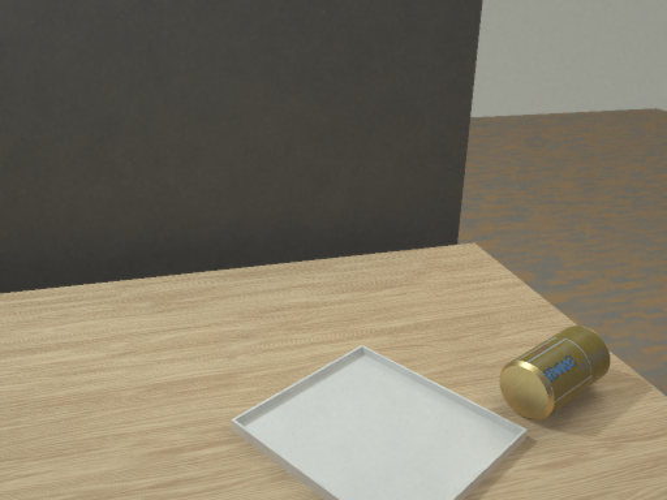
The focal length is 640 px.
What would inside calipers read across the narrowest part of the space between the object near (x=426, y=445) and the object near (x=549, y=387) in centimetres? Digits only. 2.5
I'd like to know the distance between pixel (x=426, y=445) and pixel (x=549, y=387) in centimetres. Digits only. 13.7
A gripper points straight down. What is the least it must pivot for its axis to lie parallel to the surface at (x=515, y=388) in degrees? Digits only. 0
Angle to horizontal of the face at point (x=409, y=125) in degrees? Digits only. 90
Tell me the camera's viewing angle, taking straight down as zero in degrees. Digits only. 66
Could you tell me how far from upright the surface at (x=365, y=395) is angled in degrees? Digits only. 90
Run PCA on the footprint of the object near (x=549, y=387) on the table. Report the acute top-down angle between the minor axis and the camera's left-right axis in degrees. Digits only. 49
